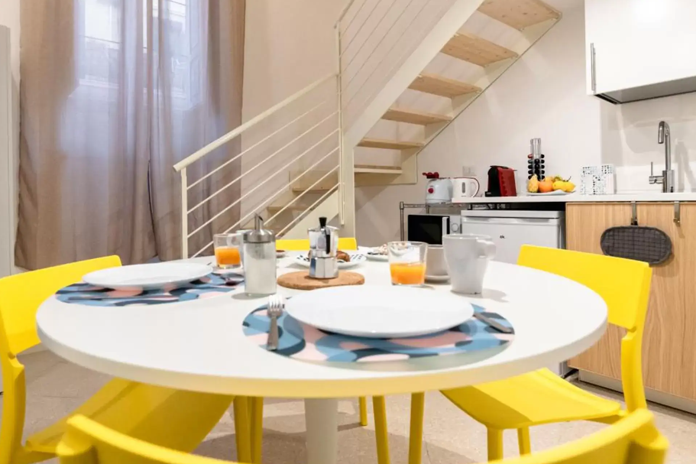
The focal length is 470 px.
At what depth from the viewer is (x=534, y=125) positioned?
10.5 feet

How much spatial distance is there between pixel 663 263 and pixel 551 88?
57.6 inches

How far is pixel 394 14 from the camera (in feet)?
13.4

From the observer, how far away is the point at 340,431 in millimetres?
1912

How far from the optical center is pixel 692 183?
2606 millimetres

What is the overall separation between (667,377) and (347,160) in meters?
2.18

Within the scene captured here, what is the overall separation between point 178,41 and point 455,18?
1.85 m

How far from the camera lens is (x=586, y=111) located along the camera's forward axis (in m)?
2.96

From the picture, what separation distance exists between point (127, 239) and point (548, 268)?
2529 mm

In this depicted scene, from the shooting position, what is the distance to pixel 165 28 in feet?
9.89

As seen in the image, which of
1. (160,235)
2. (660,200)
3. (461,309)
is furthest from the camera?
(160,235)

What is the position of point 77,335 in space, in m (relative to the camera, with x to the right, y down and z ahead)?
(-0.36, 0.14, 0.62)

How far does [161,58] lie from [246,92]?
2.63 feet

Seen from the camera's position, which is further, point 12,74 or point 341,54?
point 341,54

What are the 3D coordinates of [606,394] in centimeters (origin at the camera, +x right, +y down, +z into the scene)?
(120, 75, 236)

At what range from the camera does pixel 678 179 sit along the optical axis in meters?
2.64

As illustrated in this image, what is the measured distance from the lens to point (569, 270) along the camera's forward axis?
1320 mm

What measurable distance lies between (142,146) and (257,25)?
4.88ft

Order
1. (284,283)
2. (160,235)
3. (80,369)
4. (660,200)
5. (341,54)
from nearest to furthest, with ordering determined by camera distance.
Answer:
1. (284,283)
2. (660,200)
3. (80,369)
4. (160,235)
5. (341,54)

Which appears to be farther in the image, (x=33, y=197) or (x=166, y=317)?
(x=33, y=197)

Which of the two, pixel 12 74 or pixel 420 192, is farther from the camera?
pixel 420 192

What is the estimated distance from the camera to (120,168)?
2868 mm

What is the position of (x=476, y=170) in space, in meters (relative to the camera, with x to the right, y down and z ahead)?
(0.95, -0.48, 3.55)
